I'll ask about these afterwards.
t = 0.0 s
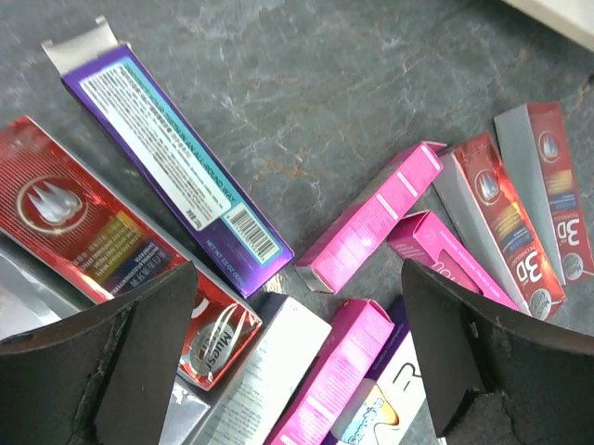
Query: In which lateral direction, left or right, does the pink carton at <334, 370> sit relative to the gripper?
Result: right
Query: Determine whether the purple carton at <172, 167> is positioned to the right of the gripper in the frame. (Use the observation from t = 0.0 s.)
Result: no
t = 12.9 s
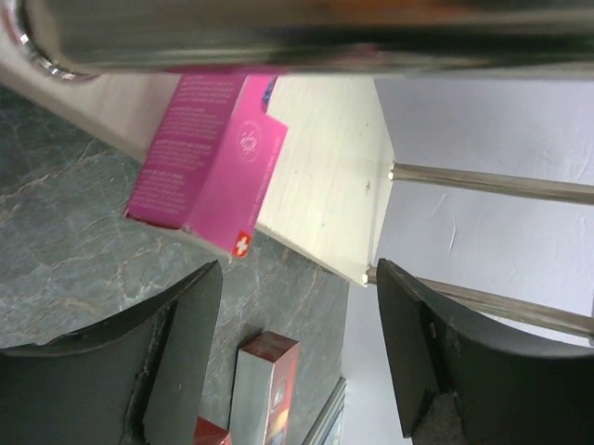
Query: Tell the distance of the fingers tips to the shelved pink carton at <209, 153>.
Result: about 5.8 cm
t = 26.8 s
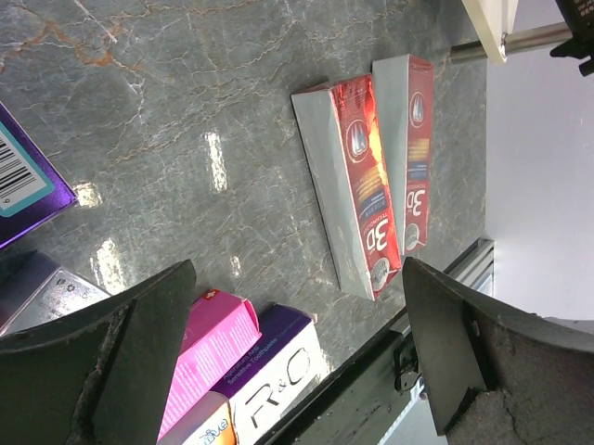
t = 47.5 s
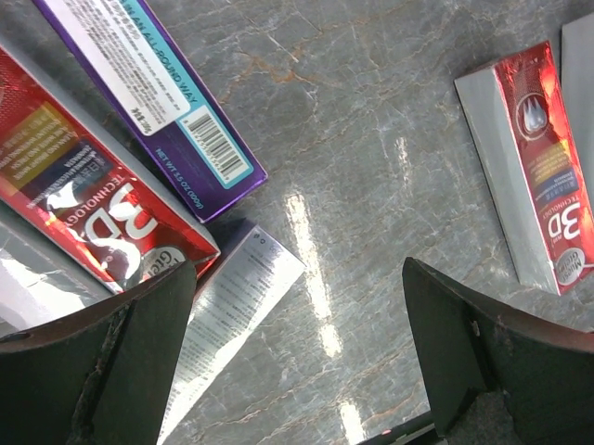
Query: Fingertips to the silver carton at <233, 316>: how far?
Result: about 8.9 cm
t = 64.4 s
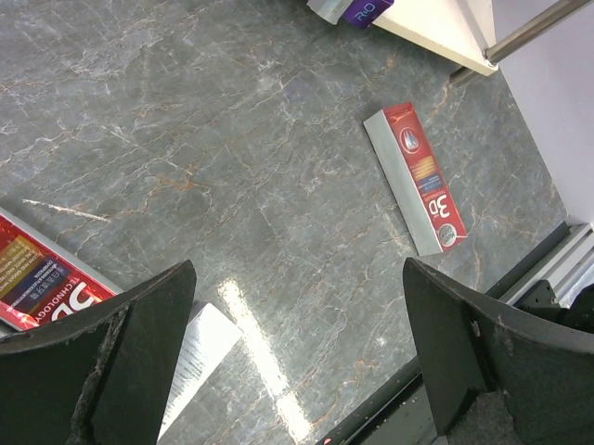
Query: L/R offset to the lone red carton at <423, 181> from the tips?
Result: 15.5 cm to the right
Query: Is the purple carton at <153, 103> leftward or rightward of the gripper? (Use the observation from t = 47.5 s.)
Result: left
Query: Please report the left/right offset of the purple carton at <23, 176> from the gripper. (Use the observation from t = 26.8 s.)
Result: 10.6 cm to the left
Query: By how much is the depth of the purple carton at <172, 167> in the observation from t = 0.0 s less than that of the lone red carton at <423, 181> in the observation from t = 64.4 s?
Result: 22.2 cm
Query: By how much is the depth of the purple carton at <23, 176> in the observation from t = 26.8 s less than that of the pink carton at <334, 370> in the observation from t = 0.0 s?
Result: 12.8 cm
